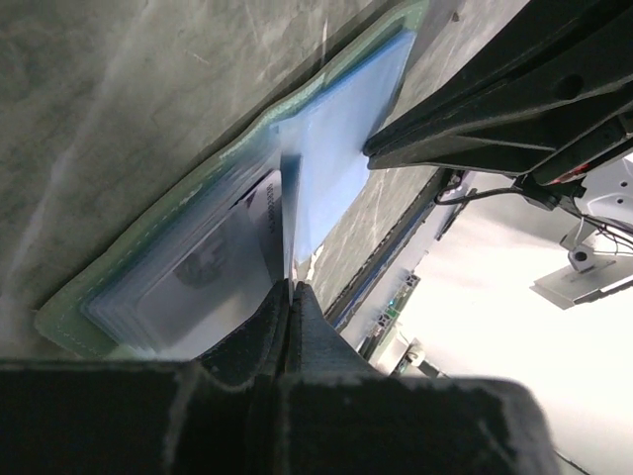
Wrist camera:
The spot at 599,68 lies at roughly 138 millimeters from the camera.
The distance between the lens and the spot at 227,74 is 103 millimeters.
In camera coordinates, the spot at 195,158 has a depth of 110 millimeters.
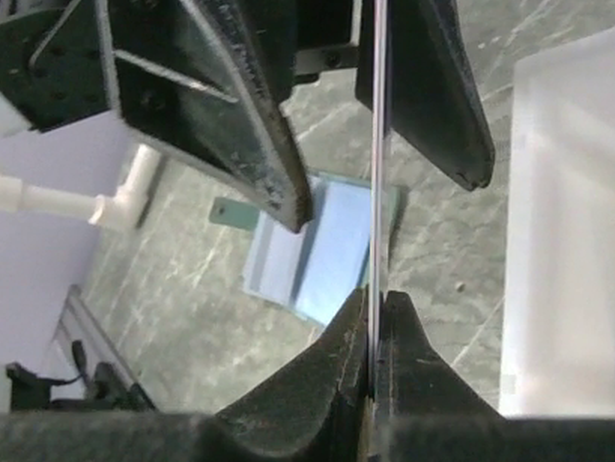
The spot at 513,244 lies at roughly 230 millimeters from the camera.
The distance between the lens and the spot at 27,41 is 282 millimeters.
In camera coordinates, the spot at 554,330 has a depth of 229 millimeters.
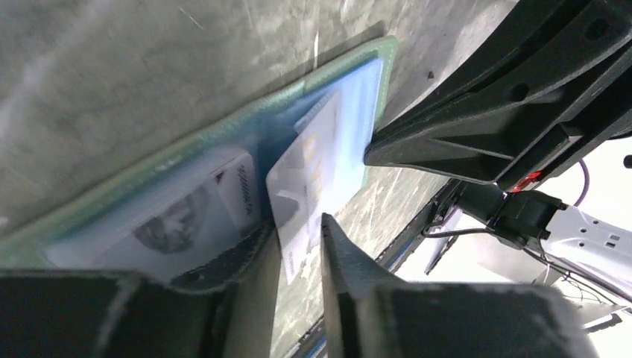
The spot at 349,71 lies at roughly 138 millimeters from the camera.
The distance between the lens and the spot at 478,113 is 151 millimeters.
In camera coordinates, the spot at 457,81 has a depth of 163 millimeters.
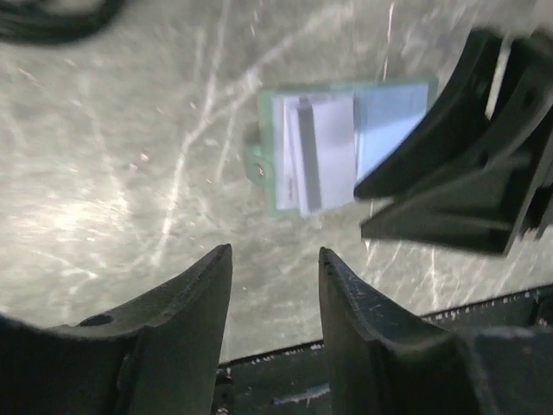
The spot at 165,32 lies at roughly 250 millimeters from the camera.
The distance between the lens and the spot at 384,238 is 221 millimeters.
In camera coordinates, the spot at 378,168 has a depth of 238 millimeters.
